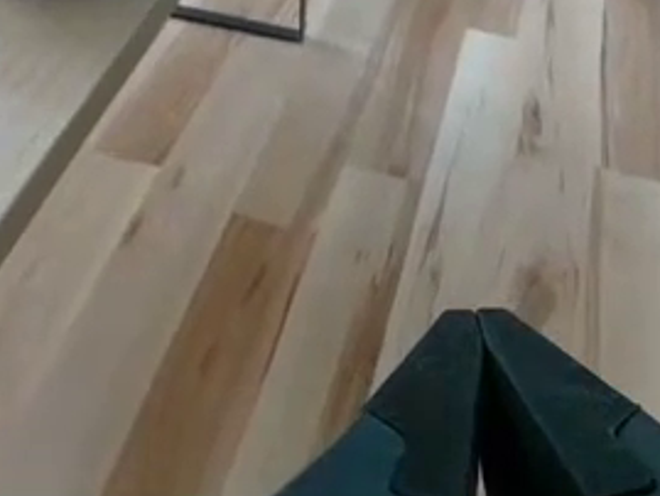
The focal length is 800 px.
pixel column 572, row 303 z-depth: 37 cm
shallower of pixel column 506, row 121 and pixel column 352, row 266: pixel column 352, row 266
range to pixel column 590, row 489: 6 cm
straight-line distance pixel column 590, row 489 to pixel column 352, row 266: 32 cm
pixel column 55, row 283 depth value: 37 cm
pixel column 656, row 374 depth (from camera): 35 cm
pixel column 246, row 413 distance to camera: 33 cm
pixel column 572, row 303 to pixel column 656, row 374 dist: 5 cm
